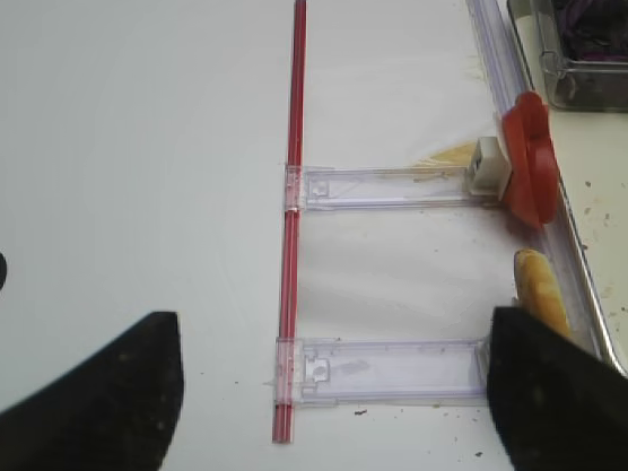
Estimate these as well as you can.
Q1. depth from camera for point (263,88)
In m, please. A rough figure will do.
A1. 0.46

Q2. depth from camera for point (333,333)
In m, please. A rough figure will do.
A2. 0.35

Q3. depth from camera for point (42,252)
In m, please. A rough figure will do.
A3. 0.39

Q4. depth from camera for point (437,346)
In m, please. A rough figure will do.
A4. 0.34

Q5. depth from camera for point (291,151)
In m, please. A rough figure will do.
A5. 0.43

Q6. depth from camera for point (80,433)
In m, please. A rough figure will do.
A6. 0.08

